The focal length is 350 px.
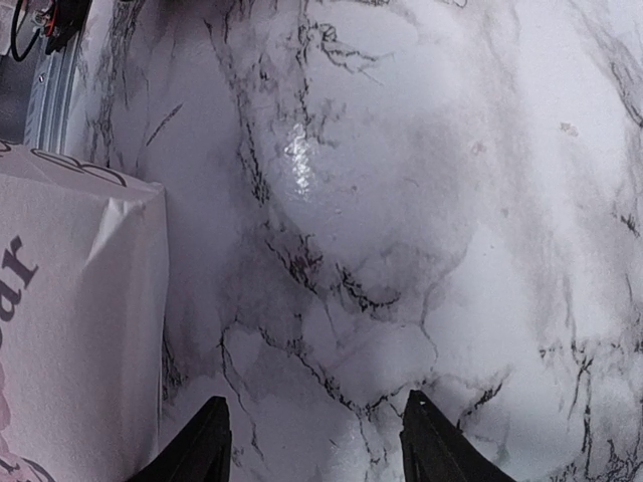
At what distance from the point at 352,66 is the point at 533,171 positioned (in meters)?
0.066

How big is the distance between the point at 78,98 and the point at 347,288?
231 mm

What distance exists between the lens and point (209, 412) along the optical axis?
0.265 ft

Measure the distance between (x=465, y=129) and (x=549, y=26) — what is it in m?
0.047

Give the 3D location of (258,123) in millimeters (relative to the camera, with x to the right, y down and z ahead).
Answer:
(-20, -42, 121)

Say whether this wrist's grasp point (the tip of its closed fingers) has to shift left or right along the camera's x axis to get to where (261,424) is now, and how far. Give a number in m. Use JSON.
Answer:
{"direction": "left", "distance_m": 0.021}

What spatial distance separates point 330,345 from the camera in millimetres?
108

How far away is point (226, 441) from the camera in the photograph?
3.48 inches

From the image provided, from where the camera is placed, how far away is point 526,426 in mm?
79

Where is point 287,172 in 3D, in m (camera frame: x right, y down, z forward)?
(-0.009, -0.022, 0.115)

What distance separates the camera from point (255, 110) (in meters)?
0.122

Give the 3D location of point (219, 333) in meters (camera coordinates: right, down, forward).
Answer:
(-0.037, 0.037, 0.128)

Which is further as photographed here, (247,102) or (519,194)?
(247,102)

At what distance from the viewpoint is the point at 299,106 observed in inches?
4.47

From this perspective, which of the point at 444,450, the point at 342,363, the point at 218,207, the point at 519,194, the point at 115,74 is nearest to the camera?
the point at 444,450

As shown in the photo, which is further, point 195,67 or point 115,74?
point 115,74

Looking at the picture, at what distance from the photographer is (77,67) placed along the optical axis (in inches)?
7.99

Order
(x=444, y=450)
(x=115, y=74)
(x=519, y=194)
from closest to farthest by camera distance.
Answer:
(x=444, y=450)
(x=519, y=194)
(x=115, y=74)

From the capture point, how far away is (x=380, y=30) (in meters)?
0.100

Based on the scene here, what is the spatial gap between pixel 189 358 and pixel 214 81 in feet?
0.389

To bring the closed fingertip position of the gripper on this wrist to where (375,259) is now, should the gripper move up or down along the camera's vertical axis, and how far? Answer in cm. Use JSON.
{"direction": "up", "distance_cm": 4.6}

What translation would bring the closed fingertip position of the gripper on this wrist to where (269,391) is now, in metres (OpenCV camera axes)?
(-0.017, 0.004, 0.025)

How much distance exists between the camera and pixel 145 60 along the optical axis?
6.20 inches

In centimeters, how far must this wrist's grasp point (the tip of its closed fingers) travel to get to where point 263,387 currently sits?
3.2

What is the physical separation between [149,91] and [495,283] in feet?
0.569

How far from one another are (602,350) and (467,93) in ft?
0.277
